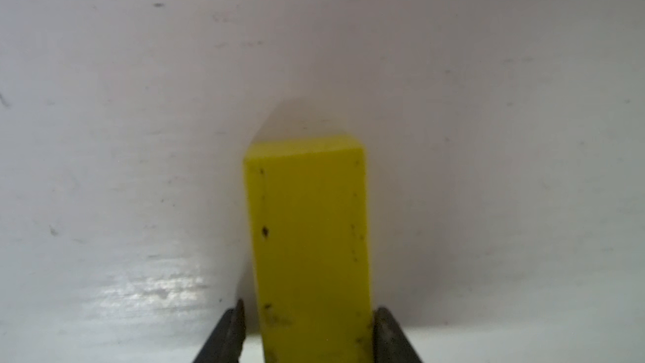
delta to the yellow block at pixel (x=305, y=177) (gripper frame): right: 0.0in / up: 1.8in / forward: 0.0in
